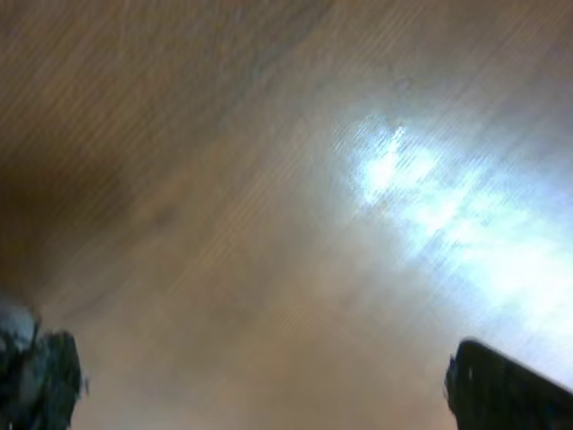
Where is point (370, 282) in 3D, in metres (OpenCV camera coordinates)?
(0.043, 0.035, 0.200)

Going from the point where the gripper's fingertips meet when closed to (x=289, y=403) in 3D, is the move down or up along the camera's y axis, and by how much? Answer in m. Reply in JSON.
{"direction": "down", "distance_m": 0.065}

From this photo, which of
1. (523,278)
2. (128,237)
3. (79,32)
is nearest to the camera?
(79,32)

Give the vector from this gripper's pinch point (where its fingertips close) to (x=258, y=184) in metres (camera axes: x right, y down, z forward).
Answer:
(-0.008, -0.048, 0.077)

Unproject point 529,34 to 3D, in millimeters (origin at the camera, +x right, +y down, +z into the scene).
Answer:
(118, -88, 192)

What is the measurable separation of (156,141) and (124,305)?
73mm

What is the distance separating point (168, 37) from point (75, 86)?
0.040 m

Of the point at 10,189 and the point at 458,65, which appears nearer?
the point at 10,189

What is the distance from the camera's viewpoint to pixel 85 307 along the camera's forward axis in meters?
0.163

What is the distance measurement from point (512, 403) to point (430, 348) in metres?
0.159

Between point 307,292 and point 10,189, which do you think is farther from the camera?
point 307,292

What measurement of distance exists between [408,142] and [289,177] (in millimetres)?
61

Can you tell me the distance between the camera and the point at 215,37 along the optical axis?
153mm

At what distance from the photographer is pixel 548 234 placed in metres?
0.226

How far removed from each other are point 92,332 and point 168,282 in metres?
0.040

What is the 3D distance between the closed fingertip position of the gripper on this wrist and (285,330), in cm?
10.1

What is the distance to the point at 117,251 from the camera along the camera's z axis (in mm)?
162

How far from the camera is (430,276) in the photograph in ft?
0.689

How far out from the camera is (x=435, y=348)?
8.79 inches

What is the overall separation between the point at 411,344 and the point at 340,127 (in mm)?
127

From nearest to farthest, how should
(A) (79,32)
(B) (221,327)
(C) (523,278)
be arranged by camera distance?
1. (A) (79,32)
2. (B) (221,327)
3. (C) (523,278)

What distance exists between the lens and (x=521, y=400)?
71 millimetres

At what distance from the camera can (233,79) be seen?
0.158m

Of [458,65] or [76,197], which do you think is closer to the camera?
[76,197]

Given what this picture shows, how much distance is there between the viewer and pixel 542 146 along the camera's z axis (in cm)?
21.0

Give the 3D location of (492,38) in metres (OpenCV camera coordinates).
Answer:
(0.097, -0.083, 0.187)

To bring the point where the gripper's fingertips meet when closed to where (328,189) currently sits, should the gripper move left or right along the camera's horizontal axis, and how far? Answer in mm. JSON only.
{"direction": "right", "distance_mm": 24}
